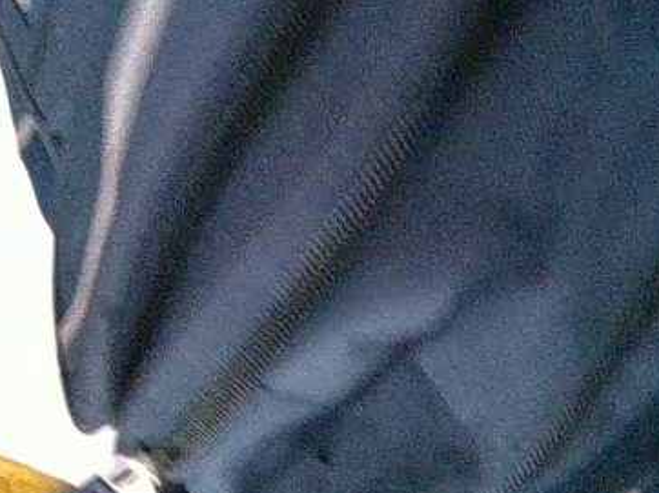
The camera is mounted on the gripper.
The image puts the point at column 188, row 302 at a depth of 14.9 centimetres.
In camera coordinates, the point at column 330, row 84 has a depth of 12.6 centimetres.
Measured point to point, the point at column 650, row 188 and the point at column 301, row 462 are 10.2 centimetres apart.
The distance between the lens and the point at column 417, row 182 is 12.8 centimetres.
